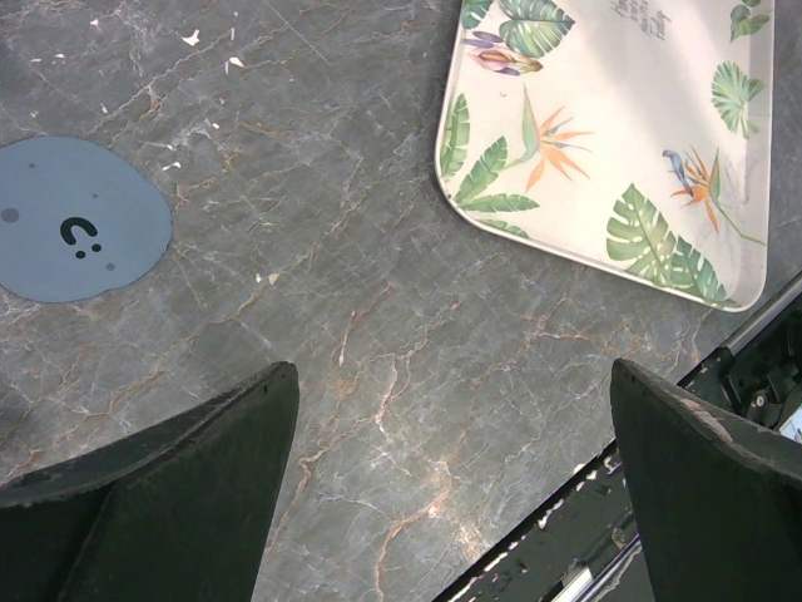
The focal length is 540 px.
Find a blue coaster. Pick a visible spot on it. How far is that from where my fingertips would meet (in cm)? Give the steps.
Where the fingertips would meet: at (451, 370), depth ≈ 14.9 cm
Blue coaster: at (60, 213), depth ≈ 26.4 cm
Forward = object depth - fingertip depth = 26.4 - 14.9 = 11.5 cm
Right of the fingertips ≈ -19.4 cm
Down from the fingertips ≈ -6.2 cm
Total distance = sqrt(forward^2 + right^2 + down^2) = sqrt(11.5^2 + (-19.4)^2 + (-6.2)^2) = 23.4 cm
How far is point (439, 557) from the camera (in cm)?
32.2
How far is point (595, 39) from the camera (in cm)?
42.5
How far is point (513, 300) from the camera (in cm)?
36.8
